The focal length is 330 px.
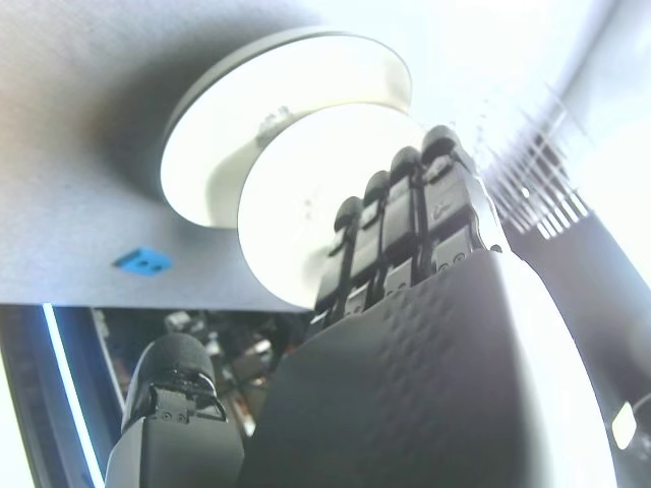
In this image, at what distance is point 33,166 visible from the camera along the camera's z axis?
6.91 inches

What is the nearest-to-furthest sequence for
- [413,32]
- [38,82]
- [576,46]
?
[38,82], [413,32], [576,46]

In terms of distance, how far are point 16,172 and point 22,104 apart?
4.7 cm

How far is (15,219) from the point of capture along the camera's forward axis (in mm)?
200

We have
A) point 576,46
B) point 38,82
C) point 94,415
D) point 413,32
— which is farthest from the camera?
point 94,415

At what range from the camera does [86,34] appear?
0.136m

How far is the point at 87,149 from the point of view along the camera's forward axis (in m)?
0.183

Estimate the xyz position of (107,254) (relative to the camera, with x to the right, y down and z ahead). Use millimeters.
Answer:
(-199, -4, 275)

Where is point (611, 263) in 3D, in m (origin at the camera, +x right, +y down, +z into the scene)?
(0.456, 0.007, 0.575)

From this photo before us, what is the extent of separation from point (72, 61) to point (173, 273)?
0.833 ft

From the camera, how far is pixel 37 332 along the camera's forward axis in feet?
1.551

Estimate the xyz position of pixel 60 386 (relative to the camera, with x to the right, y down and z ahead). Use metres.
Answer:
(-0.408, 0.180, 0.466)

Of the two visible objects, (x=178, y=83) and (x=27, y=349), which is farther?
(x=27, y=349)

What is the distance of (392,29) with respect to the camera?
21.5 cm

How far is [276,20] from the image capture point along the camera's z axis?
0.566ft

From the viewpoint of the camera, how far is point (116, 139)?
188mm

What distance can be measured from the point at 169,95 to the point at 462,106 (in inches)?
10.91

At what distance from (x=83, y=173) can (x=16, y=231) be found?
65 mm

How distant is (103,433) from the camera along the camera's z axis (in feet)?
1.609

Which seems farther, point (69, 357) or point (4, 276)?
point (69, 357)

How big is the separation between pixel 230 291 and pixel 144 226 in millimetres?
239

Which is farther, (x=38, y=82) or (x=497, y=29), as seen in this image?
(x=497, y=29)

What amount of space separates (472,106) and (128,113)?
1.033ft
